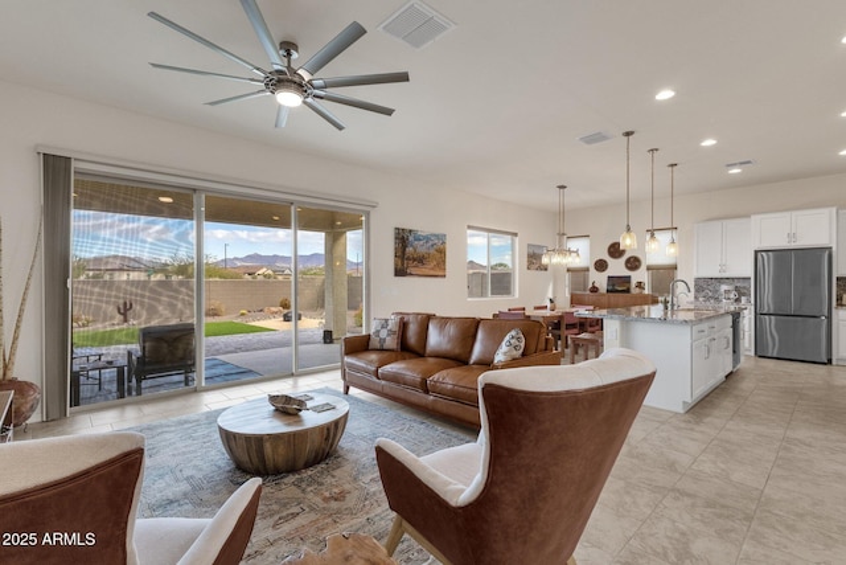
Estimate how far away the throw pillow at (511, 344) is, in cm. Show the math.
Edge pixels: (518, 328), (497, 365)
Real size: about 37.0 cm
Apparent size = sqrt((518 - 497)^2 + (365 - 328)^2) = 43 px
Focal length: about 380 px
Distance from the camera = focal length * real size / apparent size = 380 * 37.0 / 43 = 327.0 cm
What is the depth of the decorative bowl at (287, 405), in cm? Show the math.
Edge pixels: (268, 401), (307, 407)
Real size: about 28.1 cm
Apparent size = sqrt((307 - 268)^2 + (407 - 401)^2) = 39 px
Distance from the camera = focal length * real size / apparent size = 380 * 28.1 / 39 = 273.8 cm
